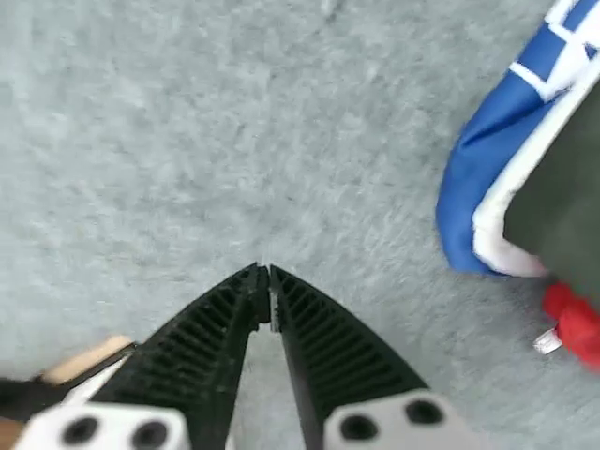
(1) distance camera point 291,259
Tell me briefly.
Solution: The scene depth at point 291,259 is 238 mm.
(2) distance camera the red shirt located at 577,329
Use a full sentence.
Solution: The scene depth at the red shirt located at 577,329 is 200 mm.
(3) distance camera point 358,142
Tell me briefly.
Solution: The scene depth at point 358,142 is 213 mm.
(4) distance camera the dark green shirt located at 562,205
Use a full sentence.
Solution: The scene depth at the dark green shirt located at 562,205 is 148 mm.
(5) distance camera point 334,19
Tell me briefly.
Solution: The scene depth at point 334,19 is 193 mm.
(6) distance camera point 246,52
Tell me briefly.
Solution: The scene depth at point 246,52 is 198 mm.
